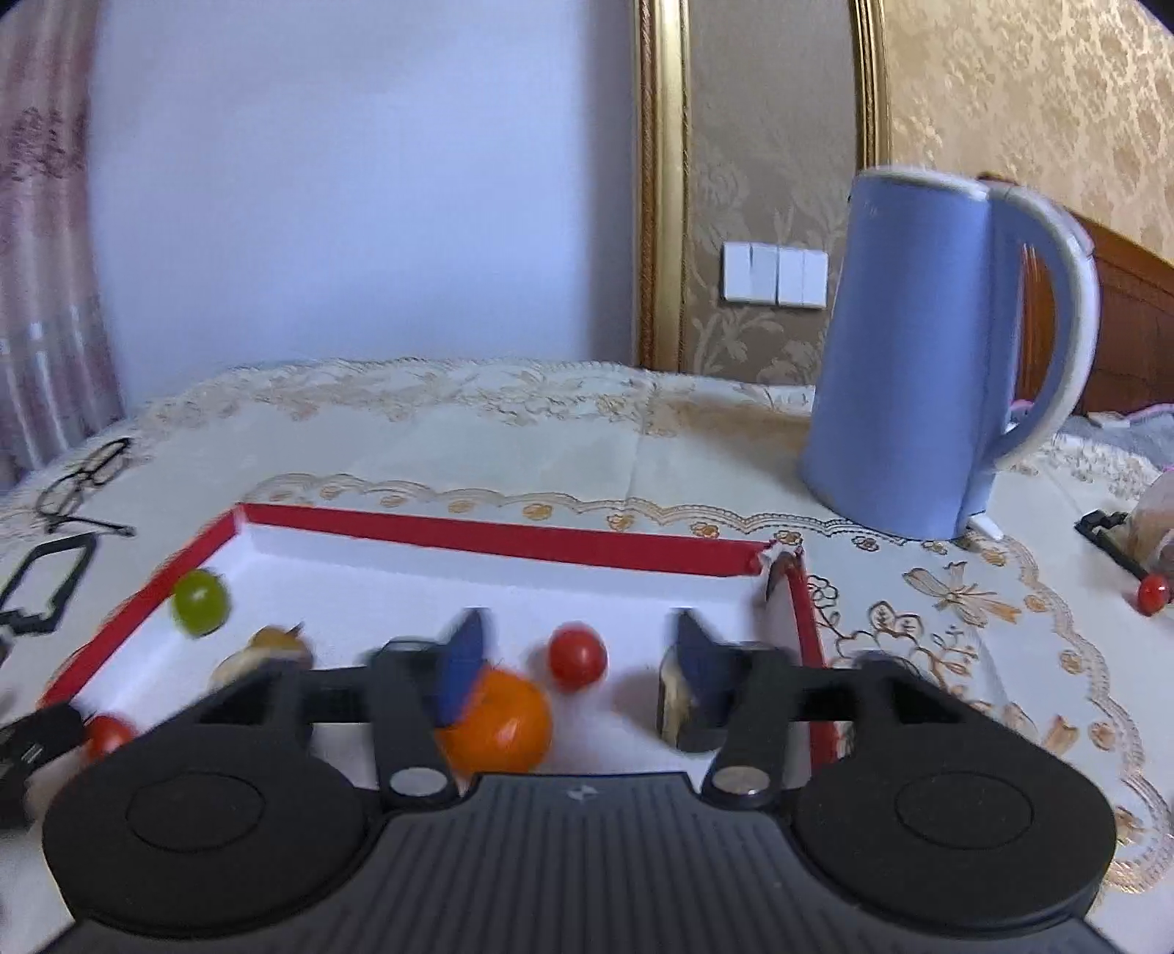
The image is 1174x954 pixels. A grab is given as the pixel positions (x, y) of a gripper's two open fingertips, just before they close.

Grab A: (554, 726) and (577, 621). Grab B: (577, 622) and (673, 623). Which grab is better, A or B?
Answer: A

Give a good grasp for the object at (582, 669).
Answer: [[525, 671], [630, 669]]

